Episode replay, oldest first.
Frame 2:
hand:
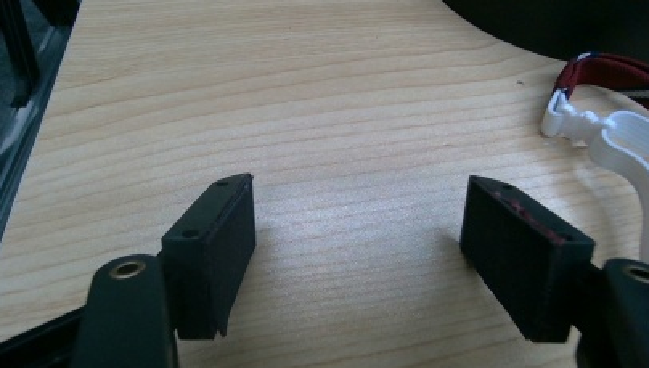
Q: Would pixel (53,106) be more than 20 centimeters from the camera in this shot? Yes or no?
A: no
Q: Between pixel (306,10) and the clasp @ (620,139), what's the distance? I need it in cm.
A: roughly 13.6 centimeters
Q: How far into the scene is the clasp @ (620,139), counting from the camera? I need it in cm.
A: 12.0 centimeters from the camera.
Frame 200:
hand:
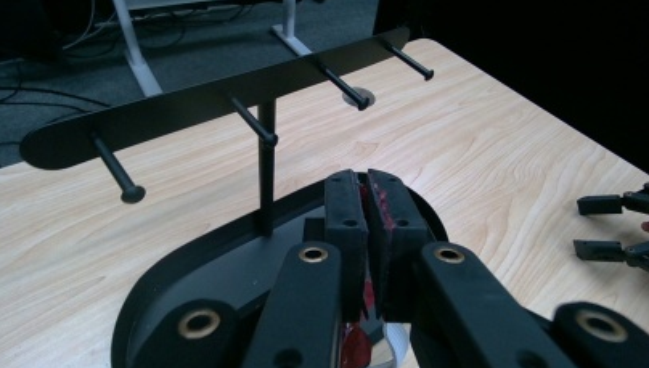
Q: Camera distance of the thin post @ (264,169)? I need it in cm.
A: Its depth is about 26.6 centimeters.
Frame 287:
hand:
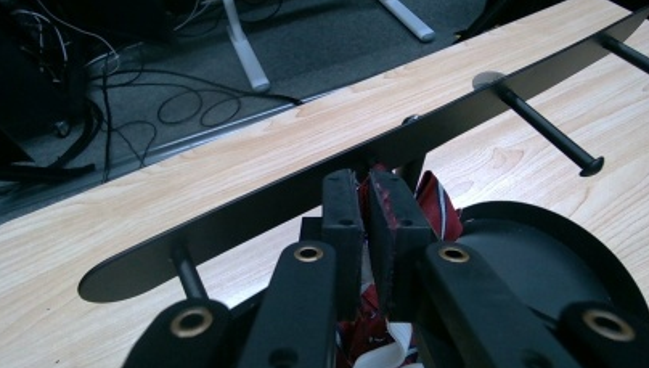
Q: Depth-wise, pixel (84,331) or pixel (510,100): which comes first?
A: Going with pixel (510,100).
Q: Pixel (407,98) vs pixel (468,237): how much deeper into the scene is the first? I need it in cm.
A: About 10.2 centimeters further away.
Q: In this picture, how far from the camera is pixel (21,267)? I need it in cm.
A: It's roughly 31.0 centimeters from the lens.
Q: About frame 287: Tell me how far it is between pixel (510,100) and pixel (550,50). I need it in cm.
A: The distance is about 38.6 centimeters.
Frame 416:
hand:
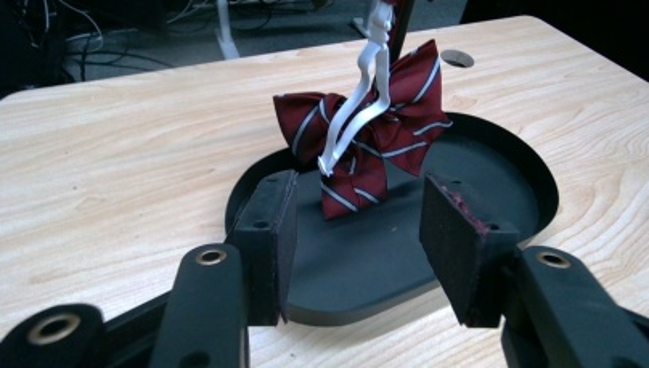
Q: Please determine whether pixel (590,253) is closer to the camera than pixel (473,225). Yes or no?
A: no
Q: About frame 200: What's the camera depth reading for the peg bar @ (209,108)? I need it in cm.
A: The peg bar @ (209,108) sits about 18.2 centimeters away.
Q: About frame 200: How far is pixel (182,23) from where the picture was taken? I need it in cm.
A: About 182.7 centimeters from the camera.
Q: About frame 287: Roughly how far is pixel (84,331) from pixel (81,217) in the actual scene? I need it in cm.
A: Close to 11.3 centimeters.
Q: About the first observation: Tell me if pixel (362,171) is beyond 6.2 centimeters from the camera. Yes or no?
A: yes
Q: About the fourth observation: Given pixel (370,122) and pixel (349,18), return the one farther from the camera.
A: Pixel (349,18), by depth.
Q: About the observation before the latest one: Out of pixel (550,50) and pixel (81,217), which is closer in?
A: Pretty sure it's pixel (81,217).
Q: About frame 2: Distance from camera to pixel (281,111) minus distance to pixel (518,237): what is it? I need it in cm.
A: 6.0 centimeters behind.
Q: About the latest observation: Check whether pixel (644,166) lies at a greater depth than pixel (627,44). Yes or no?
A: no
